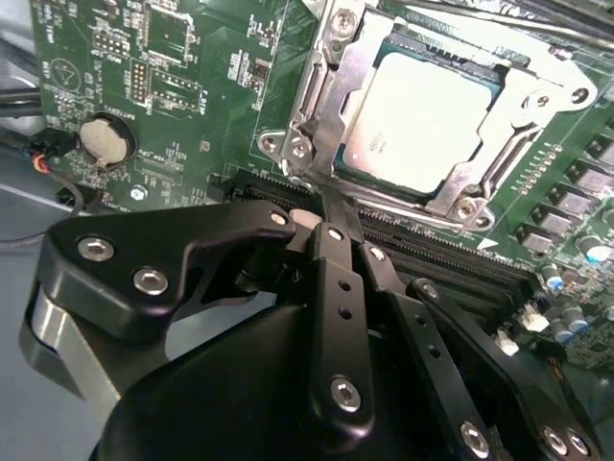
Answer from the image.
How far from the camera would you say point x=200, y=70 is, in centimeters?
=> about 14.1 cm
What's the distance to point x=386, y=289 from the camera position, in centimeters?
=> about 10.7 cm
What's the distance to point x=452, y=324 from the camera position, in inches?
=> about 4.2 in
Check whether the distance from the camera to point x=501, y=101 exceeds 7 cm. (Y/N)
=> Y
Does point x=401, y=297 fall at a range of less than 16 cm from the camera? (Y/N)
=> Y
